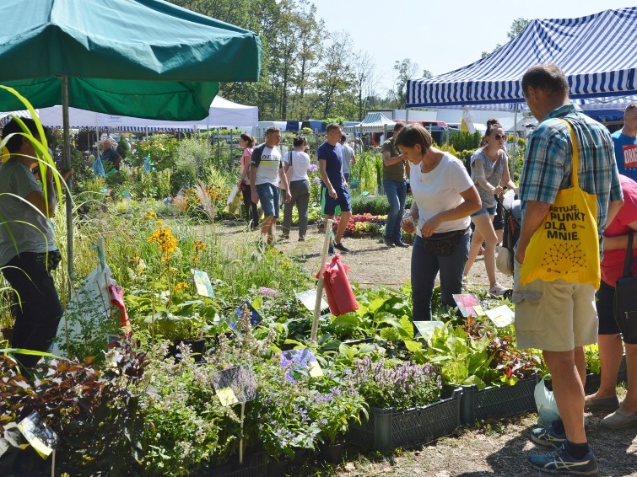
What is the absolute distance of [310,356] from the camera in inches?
151

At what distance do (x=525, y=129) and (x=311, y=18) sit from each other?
131ft

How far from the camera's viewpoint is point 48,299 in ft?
14.3

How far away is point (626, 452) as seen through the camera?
3.86 meters

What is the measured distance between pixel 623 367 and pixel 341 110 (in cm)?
6195

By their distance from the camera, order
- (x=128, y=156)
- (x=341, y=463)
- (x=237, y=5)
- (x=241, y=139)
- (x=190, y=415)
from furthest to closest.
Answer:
(x=237, y=5) → (x=128, y=156) → (x=241, y=139) → (x=341, y=463) → (x=190, y=415)

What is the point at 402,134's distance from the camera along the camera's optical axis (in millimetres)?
4676

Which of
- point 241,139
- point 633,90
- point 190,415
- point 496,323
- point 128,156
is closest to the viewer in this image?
point 190,415

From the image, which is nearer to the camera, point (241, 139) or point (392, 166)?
point (392, 166)

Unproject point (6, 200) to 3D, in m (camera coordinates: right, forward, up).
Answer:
(-1.84, 4.34, 0.23)

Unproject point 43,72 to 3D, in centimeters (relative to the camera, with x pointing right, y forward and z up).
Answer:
(-116, 310, 70)

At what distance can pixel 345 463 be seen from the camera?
3.66m

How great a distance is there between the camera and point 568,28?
31.9 ft

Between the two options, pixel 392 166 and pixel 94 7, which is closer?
pixel 94 7

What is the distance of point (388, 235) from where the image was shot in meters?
11.5

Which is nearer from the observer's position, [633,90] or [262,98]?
[633,90]

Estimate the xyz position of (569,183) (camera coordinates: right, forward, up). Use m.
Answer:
(1.12, 3.24, 0.25)

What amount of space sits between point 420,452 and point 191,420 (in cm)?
137

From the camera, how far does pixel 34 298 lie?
432 centimetres

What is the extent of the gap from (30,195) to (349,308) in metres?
2.00

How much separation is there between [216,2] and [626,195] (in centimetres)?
6635

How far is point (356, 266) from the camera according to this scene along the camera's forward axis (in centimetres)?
969

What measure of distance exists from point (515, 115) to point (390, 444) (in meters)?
9.77
